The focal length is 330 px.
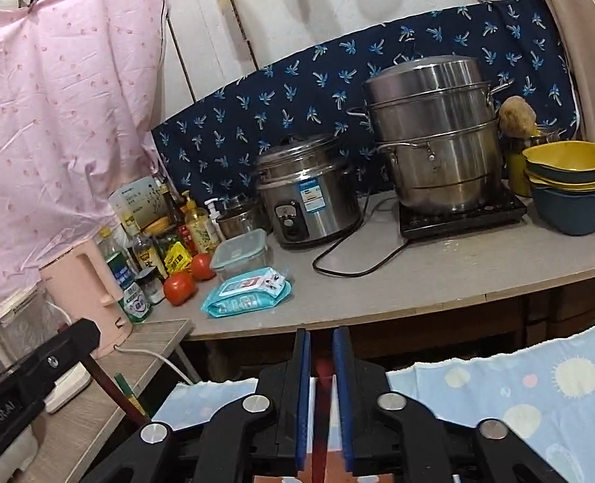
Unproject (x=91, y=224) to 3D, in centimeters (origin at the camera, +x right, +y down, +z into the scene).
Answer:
(-64.4, -5.9, 88.9)

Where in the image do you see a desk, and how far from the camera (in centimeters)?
(506,272), 46.6 centimeters

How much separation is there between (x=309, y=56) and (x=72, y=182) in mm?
812

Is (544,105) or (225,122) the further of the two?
(225,122)

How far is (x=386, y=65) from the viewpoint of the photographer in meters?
0.843

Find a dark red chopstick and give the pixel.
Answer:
(320,453)

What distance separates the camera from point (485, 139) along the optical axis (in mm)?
569

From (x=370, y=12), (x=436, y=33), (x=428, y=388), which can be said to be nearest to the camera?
(x=428, y=388)

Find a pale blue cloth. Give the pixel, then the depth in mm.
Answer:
[559,411], 236 mm

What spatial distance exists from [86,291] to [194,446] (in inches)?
27.13

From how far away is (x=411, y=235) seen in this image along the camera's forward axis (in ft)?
2.179

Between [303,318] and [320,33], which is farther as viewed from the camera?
[320,33]

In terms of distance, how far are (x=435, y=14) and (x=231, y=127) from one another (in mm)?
752

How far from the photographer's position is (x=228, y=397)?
45.3cm

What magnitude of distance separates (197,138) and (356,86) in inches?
22.98

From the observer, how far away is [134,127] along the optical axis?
1.040 m

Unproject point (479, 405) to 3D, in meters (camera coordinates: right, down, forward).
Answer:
(0.203, 0.185, 0.298)

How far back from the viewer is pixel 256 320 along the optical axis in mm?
612

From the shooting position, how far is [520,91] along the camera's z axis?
2.314 feet

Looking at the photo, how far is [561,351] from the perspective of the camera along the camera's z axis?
1.001 ft
